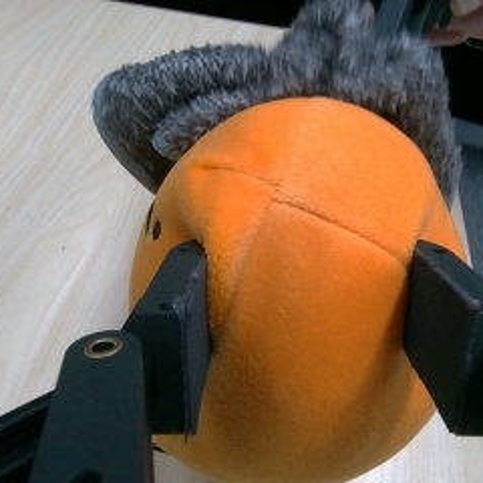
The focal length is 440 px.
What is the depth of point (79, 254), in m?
0.25
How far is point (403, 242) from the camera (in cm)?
9.4
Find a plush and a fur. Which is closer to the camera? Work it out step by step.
Plush: pixel (304, 292), depth ≈ 8.9 cm
Fur: pixel (284, 81), depth ≈ 12.6 cm
Depths: 8.9 < 12.6
Closer: plush
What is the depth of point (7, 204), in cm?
26.7
